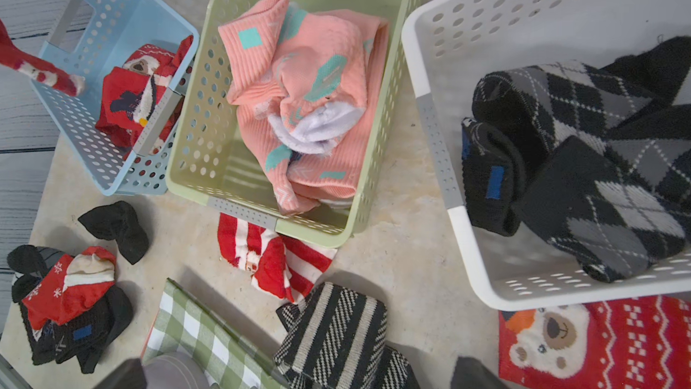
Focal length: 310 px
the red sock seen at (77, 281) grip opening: 80mm
